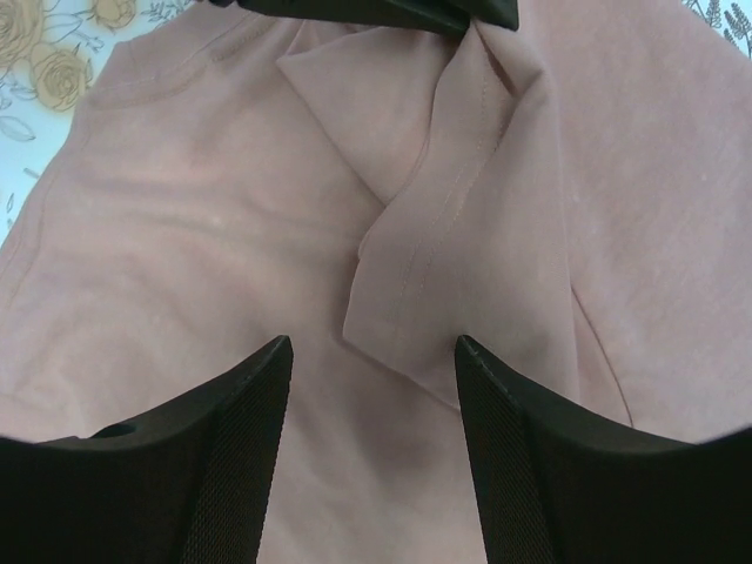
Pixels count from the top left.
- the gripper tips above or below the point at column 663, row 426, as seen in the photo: above
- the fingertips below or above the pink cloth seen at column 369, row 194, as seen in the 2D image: below
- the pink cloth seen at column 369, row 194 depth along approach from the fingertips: 6.3 cm
